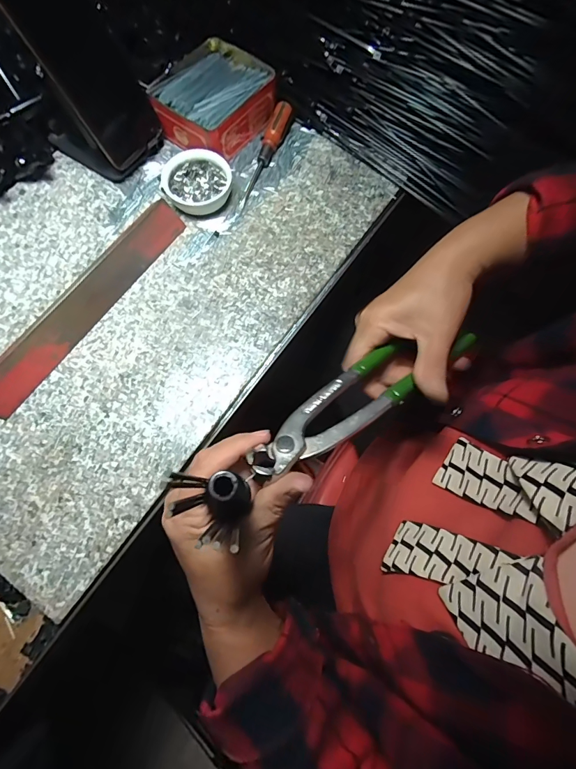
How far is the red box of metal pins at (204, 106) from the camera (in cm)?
45.2
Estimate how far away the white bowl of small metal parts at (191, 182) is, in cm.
42.6
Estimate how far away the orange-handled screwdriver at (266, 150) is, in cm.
44.4
